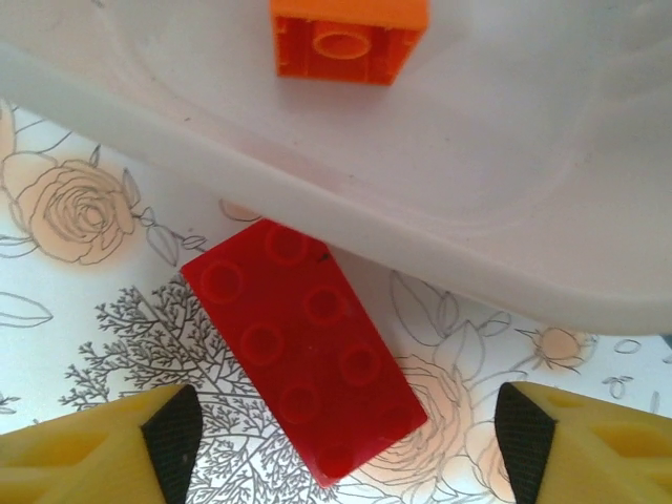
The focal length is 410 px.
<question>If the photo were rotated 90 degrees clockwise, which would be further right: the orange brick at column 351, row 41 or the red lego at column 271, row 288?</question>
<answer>The orange brick.</answer>
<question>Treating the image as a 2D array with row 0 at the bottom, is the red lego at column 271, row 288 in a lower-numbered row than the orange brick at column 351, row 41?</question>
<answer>Yes.</answer>
